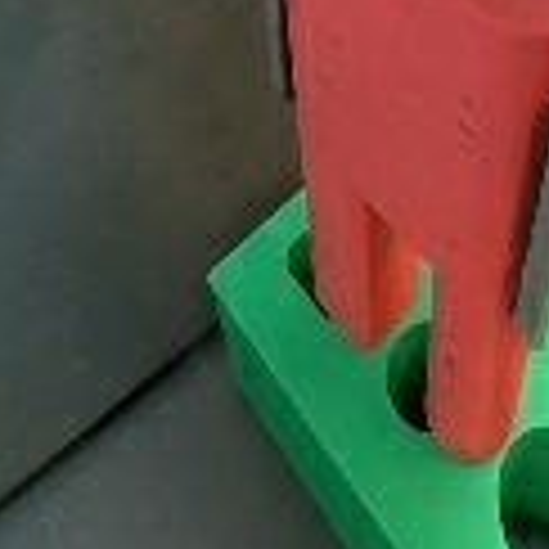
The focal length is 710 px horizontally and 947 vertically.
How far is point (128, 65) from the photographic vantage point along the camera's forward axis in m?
0.238

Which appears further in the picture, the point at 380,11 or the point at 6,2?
the point at 6,2

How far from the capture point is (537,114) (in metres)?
0.106

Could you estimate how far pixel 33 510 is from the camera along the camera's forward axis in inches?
9.51

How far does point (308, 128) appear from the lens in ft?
0.525

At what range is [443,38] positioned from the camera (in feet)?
0.362

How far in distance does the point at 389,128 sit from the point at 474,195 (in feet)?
0.068

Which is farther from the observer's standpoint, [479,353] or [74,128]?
[74,128]

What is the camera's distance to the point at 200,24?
0.245 meters

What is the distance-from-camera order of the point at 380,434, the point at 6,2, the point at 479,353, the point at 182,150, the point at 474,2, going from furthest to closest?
the point at 182,150 → the point at 6,2 → the point at 380,434 → the point at 479,353 → the point at 474,2

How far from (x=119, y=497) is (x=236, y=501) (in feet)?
0.128

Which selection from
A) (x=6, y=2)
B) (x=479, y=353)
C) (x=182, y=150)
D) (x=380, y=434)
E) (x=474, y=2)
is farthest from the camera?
(x=182, y=150)

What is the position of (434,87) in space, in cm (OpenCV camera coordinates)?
(2.7, -2.4, 11.8)

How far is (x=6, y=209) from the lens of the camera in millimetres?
230

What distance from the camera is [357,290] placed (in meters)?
0.179

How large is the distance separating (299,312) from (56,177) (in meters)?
0.087

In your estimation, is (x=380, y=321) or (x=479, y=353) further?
(x=380, y=321)

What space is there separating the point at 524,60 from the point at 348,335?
99 millimetres

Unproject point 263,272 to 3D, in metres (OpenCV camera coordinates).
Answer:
(-0.003, 0.000, 0.211)

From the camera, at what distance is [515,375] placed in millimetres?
154

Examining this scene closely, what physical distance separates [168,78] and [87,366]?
77 millimetres

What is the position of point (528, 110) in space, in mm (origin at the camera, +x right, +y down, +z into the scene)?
(39, -19, 106)
